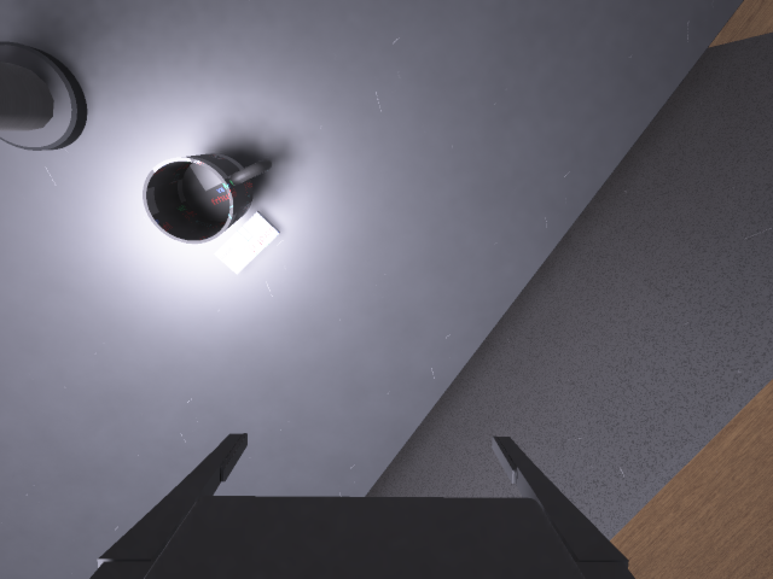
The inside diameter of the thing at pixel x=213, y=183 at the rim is 6.7 centimetres.
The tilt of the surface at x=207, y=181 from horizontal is 0 deg.
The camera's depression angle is 68 deg.
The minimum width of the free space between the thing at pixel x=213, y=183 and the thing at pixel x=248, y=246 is 0.7 centimetres.
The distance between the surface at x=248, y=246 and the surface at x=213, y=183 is 7.3 centimetres.
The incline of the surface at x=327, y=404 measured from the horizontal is 0 deg.
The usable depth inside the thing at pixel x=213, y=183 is 8.6 centimetres.
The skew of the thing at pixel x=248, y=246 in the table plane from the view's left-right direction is 42 deg.
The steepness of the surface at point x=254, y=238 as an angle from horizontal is 0 deg.
